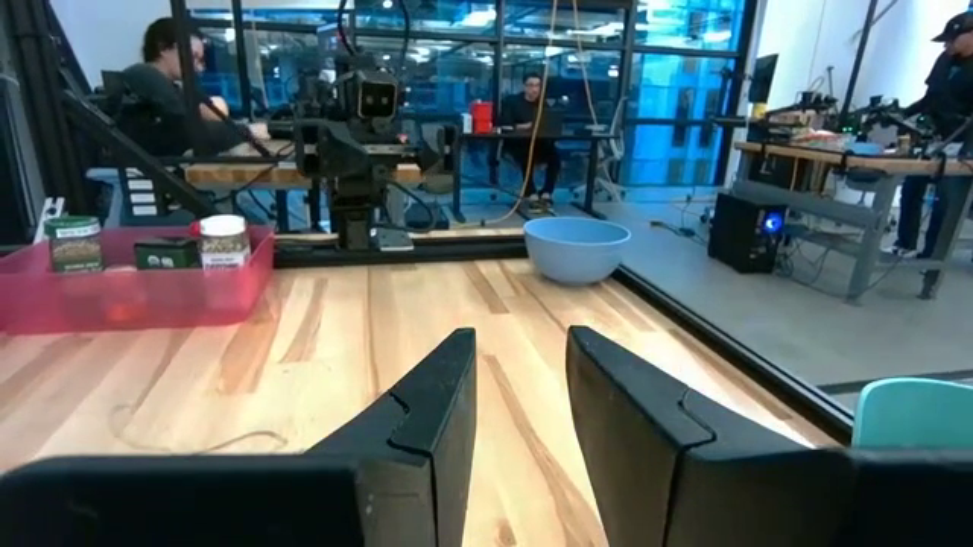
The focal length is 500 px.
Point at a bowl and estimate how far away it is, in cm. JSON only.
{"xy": [575, 245], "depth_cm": 63.7}
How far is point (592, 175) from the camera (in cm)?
480.1
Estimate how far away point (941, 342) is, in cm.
246.1
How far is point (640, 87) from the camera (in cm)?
488.1
